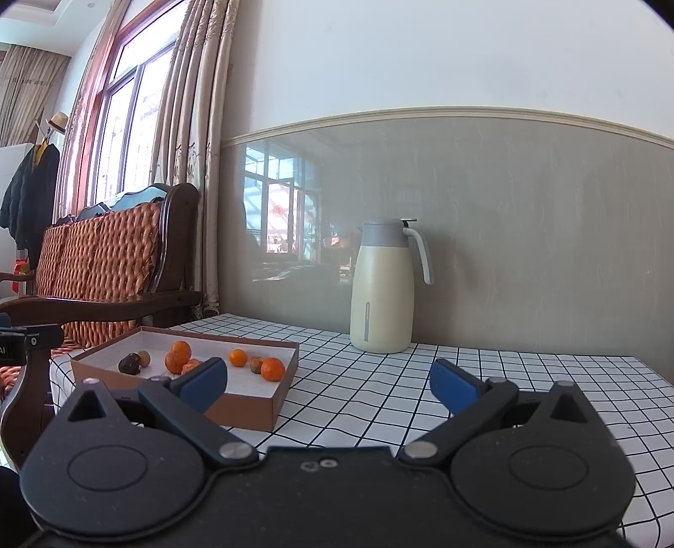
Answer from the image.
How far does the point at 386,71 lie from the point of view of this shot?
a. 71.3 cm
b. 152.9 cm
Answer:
a
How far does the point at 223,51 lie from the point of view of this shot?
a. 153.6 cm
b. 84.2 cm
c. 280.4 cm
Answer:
b
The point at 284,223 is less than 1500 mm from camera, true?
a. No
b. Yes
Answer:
b
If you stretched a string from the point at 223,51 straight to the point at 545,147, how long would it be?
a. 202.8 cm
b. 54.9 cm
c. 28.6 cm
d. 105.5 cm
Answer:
d
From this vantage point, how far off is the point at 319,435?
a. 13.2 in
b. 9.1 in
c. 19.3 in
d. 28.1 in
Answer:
a
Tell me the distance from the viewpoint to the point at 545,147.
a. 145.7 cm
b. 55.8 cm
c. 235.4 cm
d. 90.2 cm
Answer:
b
